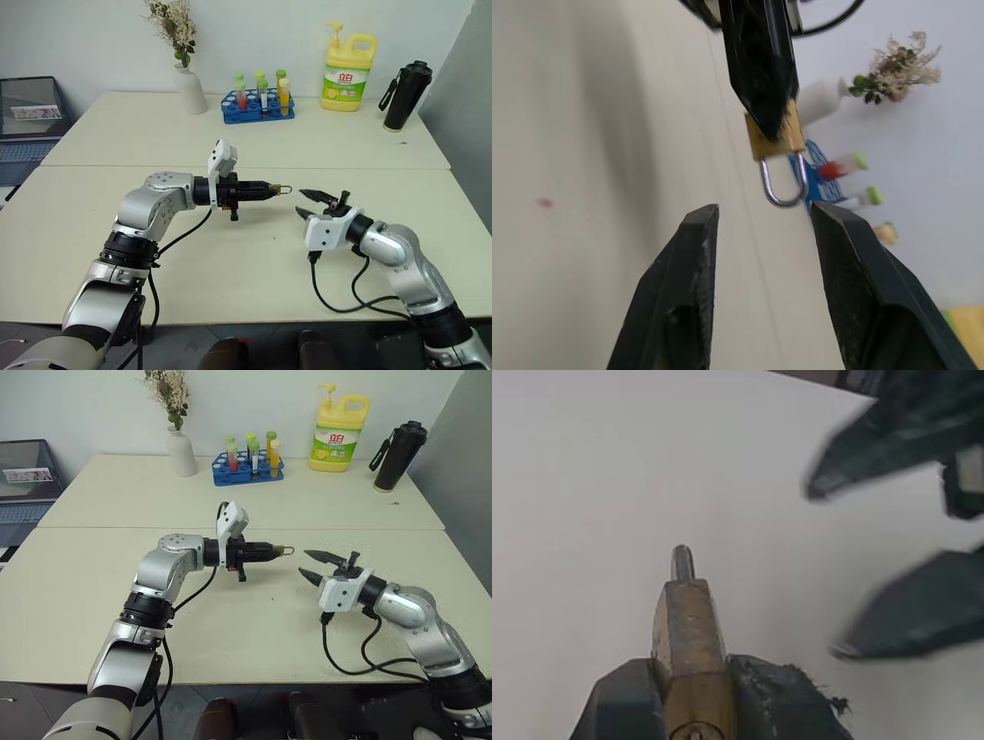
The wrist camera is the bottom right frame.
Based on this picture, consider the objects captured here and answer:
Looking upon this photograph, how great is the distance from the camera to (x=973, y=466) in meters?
0.181

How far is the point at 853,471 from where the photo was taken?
16.9 cm

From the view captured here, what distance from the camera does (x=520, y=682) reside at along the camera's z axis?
24.0cm

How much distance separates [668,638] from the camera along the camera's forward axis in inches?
3.97

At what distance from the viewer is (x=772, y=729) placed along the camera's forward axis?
0.075 metres

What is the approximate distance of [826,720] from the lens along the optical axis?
7.7cm

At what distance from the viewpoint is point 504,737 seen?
218 millimetres

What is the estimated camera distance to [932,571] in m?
0.171

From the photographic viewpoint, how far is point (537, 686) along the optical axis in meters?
0.241
